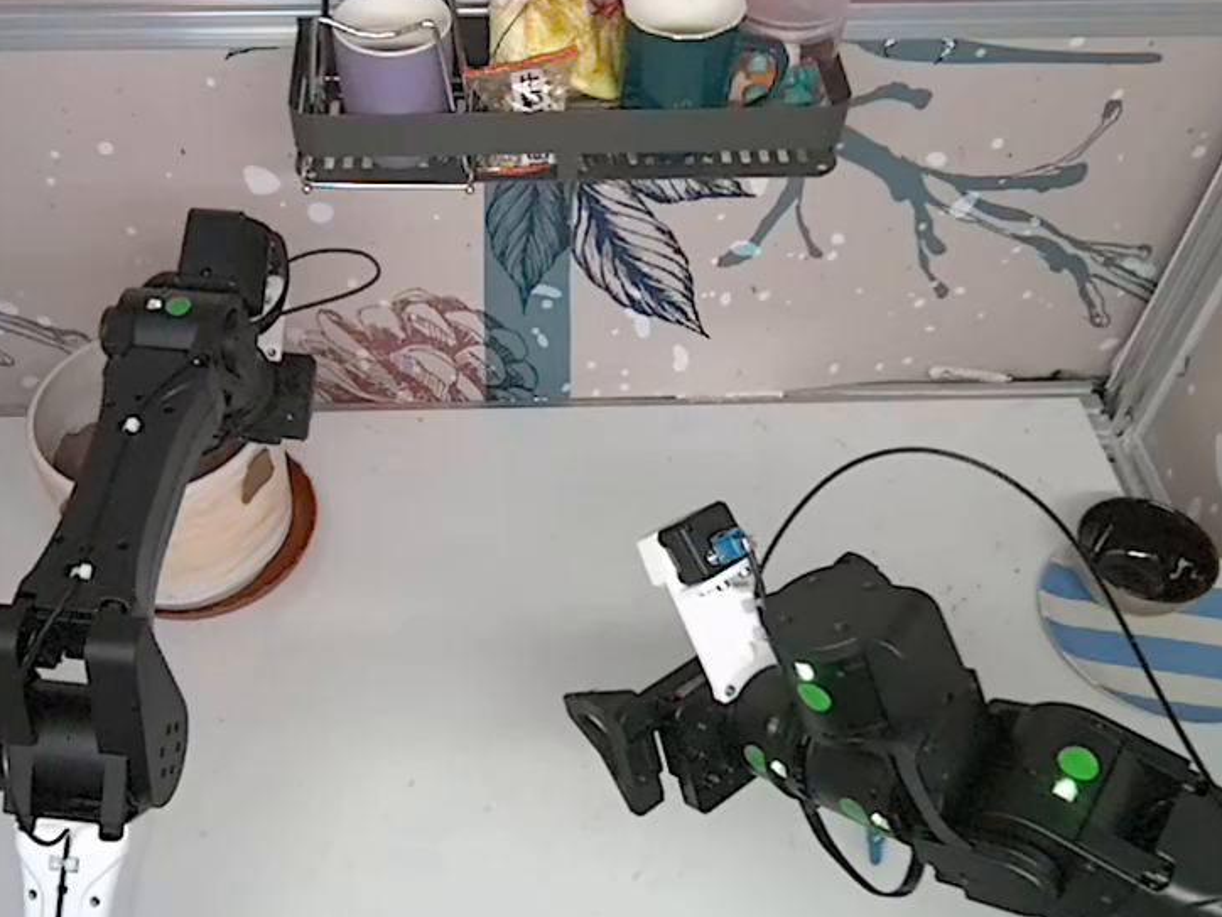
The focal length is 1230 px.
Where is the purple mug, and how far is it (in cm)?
(392, 46), 81.4 cm
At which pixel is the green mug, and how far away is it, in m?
(684, 31), 0.811 m
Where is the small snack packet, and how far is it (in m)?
(535, 88), 0.860 m
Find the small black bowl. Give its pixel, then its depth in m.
(1151, 549), 1.069 m
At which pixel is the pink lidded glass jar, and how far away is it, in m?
(795, 4), 0.861 m
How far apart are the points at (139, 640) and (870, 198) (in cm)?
82.7
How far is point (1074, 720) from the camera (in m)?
0.51
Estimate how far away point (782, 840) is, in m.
0.93
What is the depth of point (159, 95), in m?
1.04
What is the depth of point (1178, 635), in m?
1.04
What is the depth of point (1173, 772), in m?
0.49
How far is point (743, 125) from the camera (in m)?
0.88
